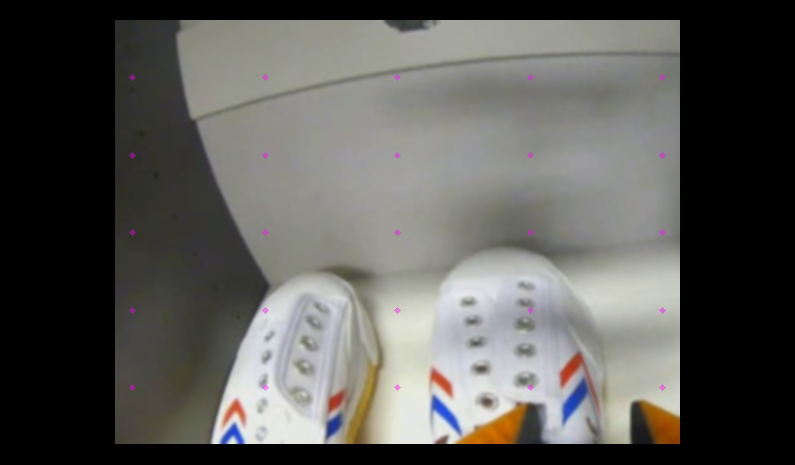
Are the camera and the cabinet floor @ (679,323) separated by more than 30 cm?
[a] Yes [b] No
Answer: [b] No
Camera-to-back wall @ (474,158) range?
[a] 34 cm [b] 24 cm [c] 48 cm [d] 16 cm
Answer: [b] 24 cm
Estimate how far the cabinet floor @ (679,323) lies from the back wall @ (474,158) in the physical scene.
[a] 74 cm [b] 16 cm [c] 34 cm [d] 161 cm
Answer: [b] 16 cm
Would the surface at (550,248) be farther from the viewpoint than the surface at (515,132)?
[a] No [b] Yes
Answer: [b] Yes
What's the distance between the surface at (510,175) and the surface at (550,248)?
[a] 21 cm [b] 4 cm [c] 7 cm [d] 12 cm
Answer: [c] 7 cm
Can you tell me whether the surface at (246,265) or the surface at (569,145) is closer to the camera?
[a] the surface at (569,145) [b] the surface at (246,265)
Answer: [a] the surface at (569,145)
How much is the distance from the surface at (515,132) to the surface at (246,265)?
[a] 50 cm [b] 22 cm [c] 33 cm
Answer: [b] 22 cm
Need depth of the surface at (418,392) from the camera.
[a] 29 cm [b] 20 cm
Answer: [b] 20 cm
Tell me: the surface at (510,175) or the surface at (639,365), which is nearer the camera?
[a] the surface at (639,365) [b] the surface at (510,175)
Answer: [a] the surface at (639,365)
